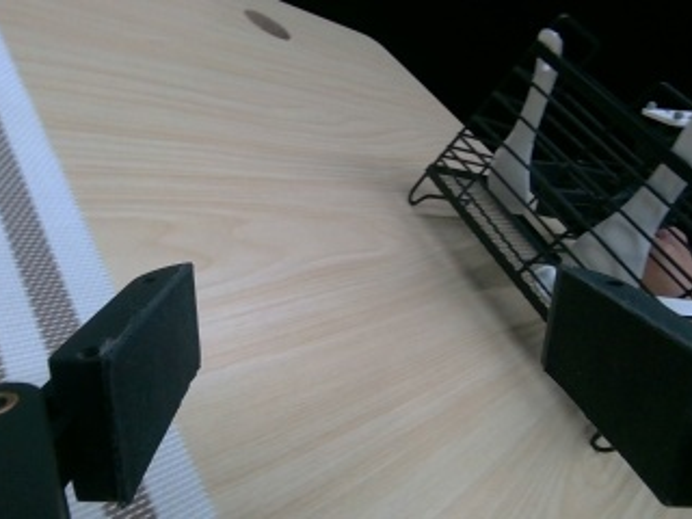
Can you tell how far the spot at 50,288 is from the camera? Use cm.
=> 14.8 cm
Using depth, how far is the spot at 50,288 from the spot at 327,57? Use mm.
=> 411 mm
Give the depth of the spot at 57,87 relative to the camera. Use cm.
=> 21.9 cm
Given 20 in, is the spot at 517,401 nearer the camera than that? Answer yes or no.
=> yes
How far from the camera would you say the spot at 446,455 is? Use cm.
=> 19.5 cm
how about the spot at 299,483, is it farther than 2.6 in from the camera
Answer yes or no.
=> yes
